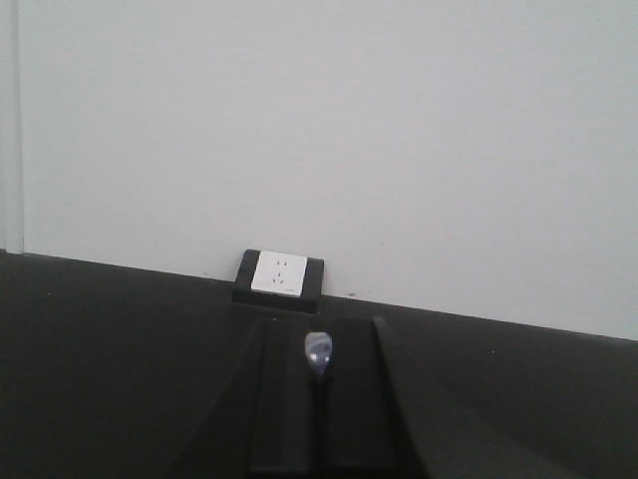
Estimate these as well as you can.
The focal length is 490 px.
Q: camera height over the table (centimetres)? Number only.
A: 35.3
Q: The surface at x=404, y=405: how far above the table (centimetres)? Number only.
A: 30.6
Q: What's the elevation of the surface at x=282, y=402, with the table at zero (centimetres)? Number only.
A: 30.0
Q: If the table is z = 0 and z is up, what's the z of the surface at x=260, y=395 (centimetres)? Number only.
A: 29.9
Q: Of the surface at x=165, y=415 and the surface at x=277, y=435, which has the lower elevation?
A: surface at x=165, y=415
